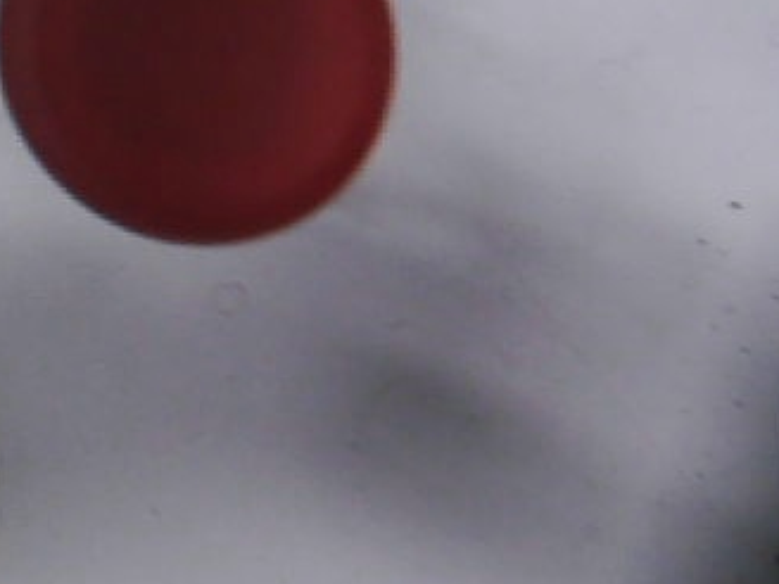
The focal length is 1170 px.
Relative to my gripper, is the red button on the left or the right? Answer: left
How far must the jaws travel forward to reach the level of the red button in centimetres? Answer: 1
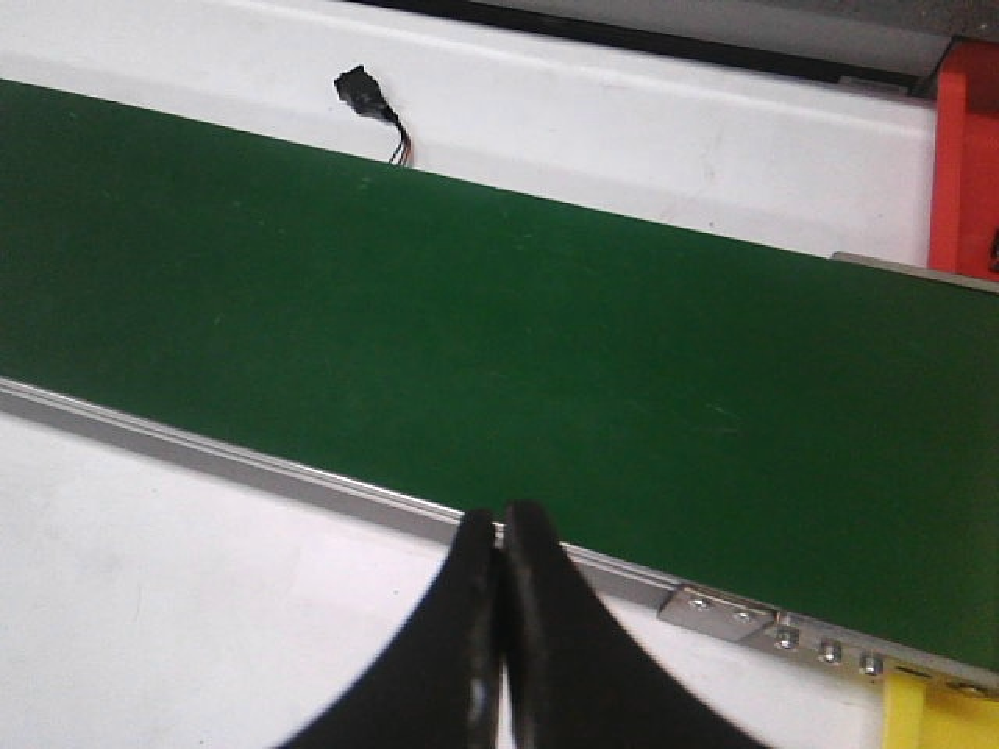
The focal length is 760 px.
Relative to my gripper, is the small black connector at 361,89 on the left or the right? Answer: left
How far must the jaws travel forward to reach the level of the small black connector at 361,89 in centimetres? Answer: 38
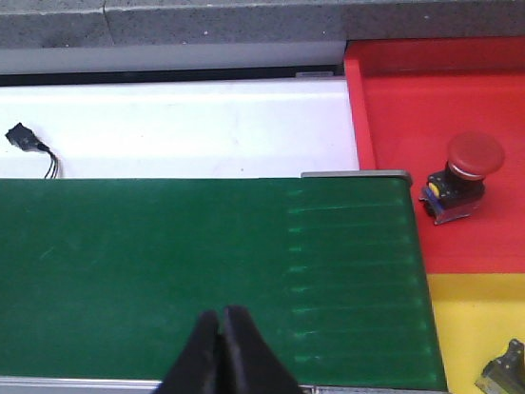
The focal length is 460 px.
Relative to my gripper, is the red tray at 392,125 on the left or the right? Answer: right
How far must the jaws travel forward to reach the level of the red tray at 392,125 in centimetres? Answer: 34
